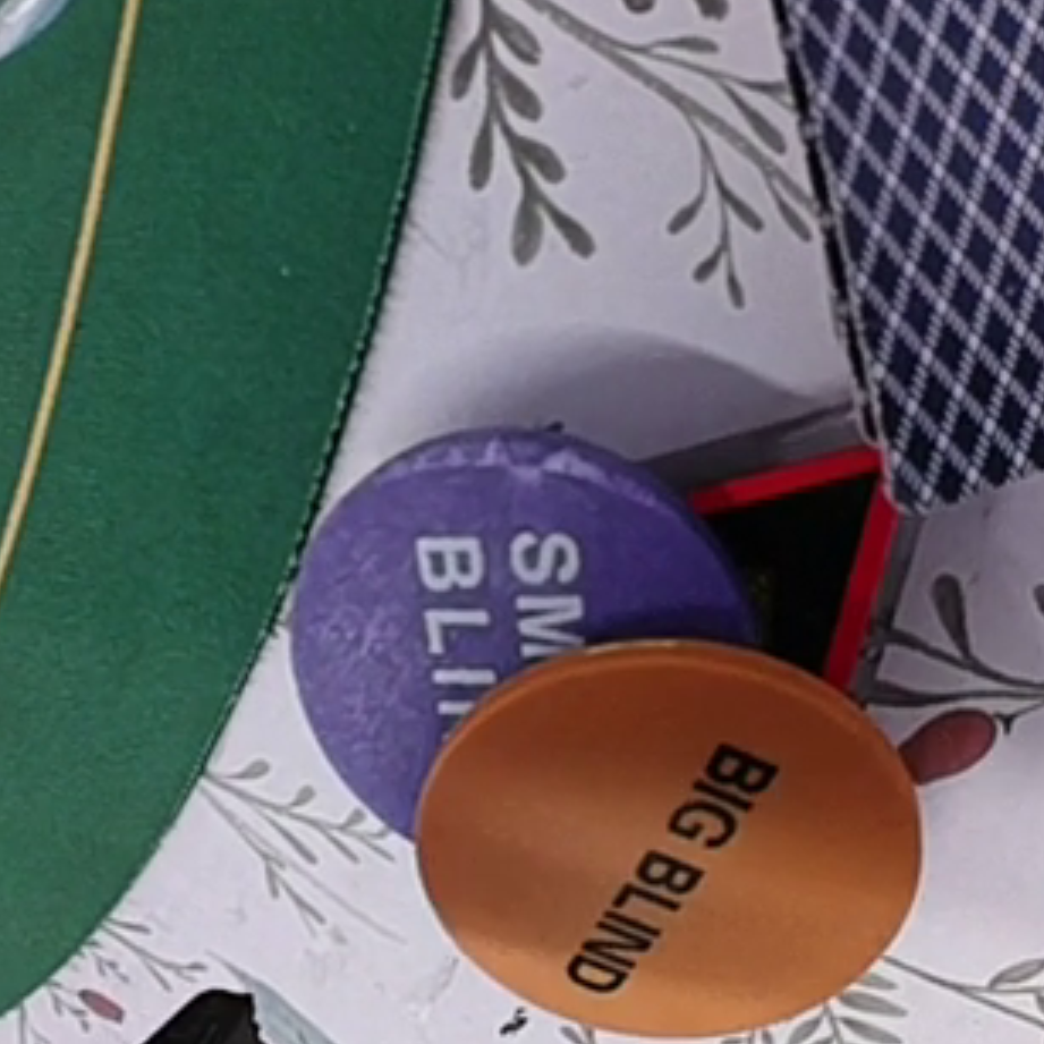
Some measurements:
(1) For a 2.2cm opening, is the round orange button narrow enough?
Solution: no
